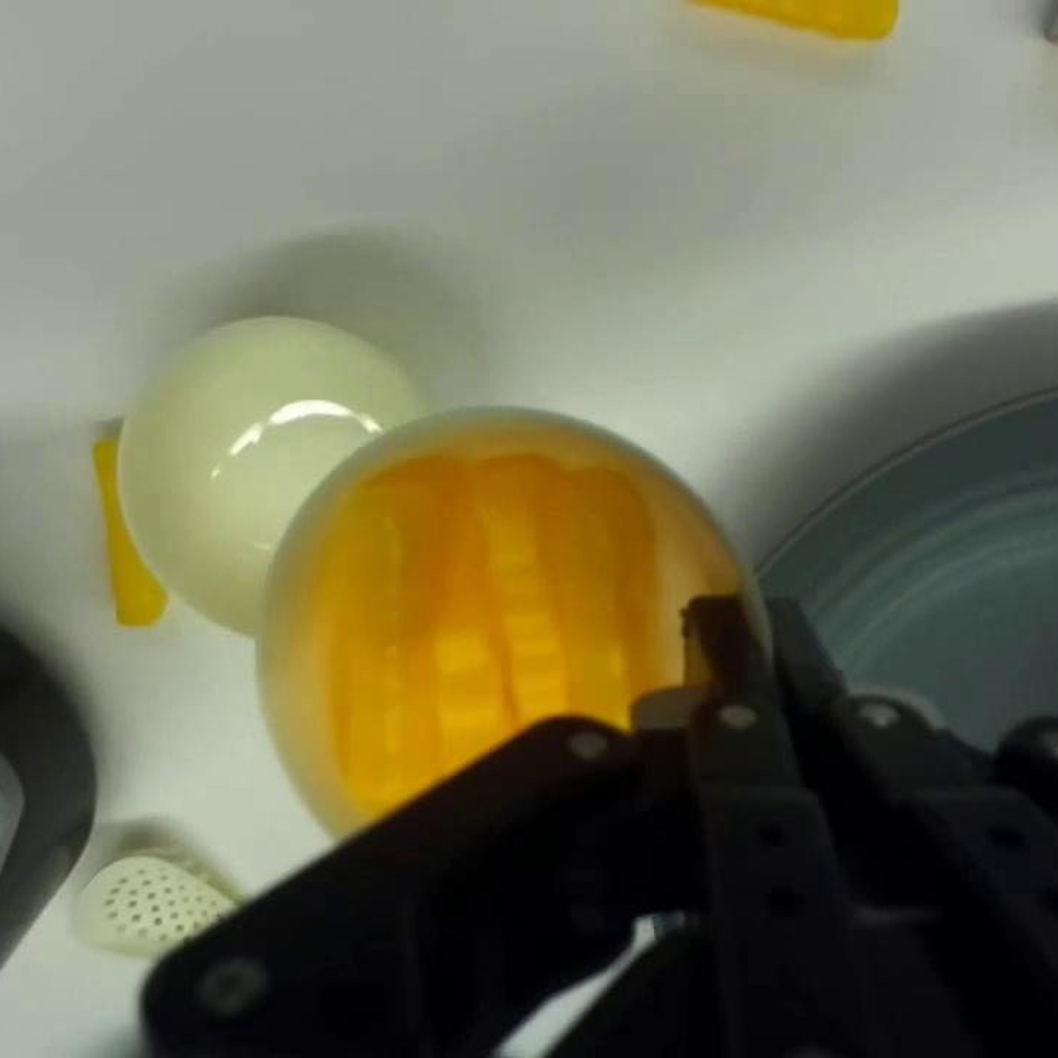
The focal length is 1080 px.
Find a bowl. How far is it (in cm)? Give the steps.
Position in the image: (278, 394)
Edge pixels: (153, 570), (338, 329)
Size in pixels = sqrt((338 - 153)^2 + (570 - 329)^2) = 304 px
Real size: about 7.7 cm
Distance from the camera = focal length * real size / size in pixels = 1080 * 7.7 / 304 = 27.4 cm
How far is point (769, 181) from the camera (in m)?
0.269
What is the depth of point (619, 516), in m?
0.169
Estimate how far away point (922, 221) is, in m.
0.271
